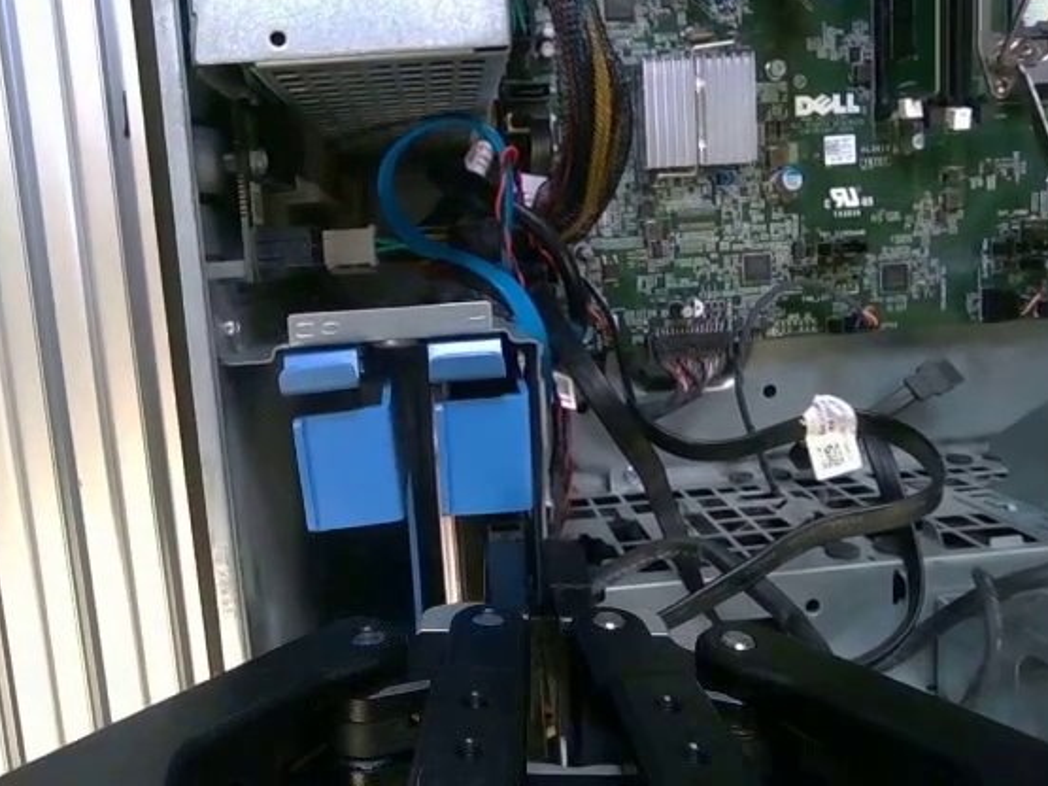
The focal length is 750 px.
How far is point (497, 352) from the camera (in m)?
0.160
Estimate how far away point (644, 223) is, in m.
0.294
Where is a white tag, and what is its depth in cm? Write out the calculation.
Location: (833, 446)
Edge pixels: (808, 439), (854, 432)
Size in the image = sqrt((854 - 808)**2 + (439 - 432)**2) = 47 px
Actual size ~ 1.7 cm
Depth = focal length * actual size / size in the image = 750 * 1.7 / 47 = 27.1 cm
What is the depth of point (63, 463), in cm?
32.0
